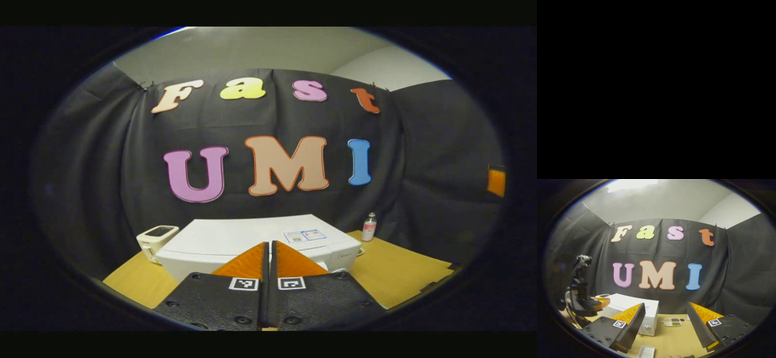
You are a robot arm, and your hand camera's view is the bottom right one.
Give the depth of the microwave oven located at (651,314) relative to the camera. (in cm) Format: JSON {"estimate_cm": 37.8}
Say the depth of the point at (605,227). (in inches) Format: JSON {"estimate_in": 35.4}
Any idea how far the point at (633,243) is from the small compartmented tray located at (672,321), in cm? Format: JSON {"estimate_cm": 101.9}
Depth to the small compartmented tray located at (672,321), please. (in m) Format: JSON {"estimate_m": 0.570}
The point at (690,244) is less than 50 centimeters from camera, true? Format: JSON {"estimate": false}
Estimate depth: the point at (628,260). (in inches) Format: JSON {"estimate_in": 33.2}
